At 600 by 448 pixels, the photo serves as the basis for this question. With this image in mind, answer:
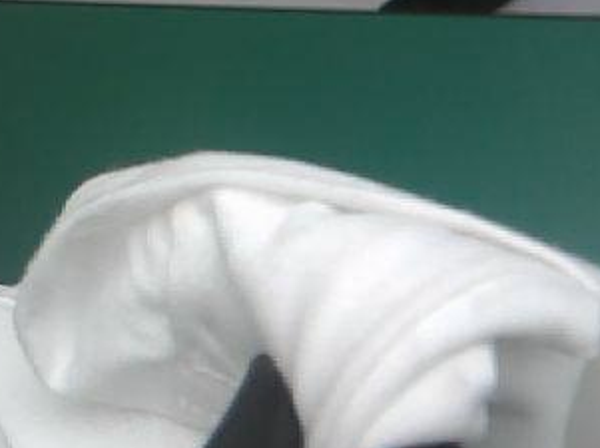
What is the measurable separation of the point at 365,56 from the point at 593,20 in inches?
3.99

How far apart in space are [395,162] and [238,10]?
131 millimetres

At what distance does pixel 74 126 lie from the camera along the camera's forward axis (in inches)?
19.31

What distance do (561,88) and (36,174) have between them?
0.252 m

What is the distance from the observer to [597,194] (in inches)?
14.97

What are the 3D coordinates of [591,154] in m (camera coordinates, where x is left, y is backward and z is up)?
(-0.116, -0.389, 0.028)

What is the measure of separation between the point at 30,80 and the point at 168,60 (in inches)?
3.13

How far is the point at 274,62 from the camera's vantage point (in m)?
0.467

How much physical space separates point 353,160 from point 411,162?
0.026 meters

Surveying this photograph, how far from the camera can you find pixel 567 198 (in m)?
0.384

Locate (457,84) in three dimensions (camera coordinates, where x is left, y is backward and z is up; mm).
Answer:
(-69, -426, 61)

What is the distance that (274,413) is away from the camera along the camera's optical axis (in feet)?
0.334

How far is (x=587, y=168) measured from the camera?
0.387 metres

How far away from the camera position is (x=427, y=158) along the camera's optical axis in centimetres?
41.4

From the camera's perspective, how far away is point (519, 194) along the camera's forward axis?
0.392 meters

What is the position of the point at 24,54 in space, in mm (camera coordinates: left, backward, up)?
(147, -527, 91)

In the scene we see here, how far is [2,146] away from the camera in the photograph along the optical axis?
0.501 meters
